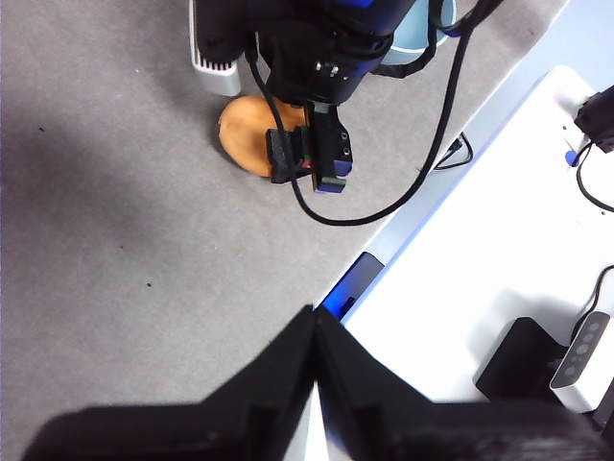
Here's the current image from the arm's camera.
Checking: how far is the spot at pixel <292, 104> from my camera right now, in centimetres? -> 30.2 centimetres
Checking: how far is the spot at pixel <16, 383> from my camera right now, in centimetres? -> 30.1 centimetres
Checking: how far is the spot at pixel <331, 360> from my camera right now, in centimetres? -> 9.5 centimetres
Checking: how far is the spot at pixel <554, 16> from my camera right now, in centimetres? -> 53.5 centimetres
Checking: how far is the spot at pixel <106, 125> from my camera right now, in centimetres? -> 35.5 centimetres
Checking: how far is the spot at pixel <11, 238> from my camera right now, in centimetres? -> 31.9 centimetres
